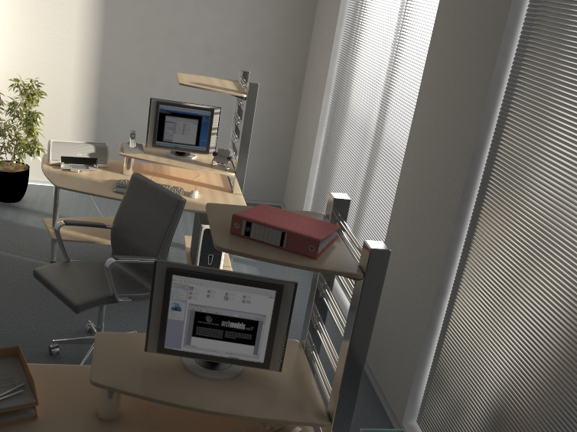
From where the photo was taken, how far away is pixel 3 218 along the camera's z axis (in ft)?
18.7

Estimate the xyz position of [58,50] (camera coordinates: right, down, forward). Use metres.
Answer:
(-2.10, -1.52, 6.16)

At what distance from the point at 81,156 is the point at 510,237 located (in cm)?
321

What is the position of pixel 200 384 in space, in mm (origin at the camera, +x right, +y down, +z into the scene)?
(-320, 616, 2491)

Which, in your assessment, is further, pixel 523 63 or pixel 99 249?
pixel 99 249

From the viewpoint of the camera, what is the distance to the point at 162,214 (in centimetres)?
387

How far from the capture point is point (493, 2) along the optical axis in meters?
3.23

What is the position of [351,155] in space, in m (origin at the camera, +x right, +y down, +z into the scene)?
(0.49, -0.47, 5.29)

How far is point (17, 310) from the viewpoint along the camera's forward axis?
14.5 ft

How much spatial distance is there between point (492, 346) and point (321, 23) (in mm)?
3975

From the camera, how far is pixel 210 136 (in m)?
5.04

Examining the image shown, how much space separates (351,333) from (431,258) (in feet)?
4.91

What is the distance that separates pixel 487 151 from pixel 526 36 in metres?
0.57

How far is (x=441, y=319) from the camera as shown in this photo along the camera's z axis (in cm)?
366

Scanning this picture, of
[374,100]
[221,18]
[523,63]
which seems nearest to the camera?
[523,63]

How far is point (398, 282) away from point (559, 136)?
1.56 metres

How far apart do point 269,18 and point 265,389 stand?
182 inches

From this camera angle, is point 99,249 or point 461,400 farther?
point 99,249

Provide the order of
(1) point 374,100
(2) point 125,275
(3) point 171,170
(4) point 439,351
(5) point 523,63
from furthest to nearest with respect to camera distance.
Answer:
(3) point 171,170 → (1) point 374,100 → (2) point 125,275 → (4) point 439,351 → (5) point 523,63

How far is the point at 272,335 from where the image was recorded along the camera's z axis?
8.21 ft

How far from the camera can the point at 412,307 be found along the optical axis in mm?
3862

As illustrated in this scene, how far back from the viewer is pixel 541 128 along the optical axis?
2.90 meters
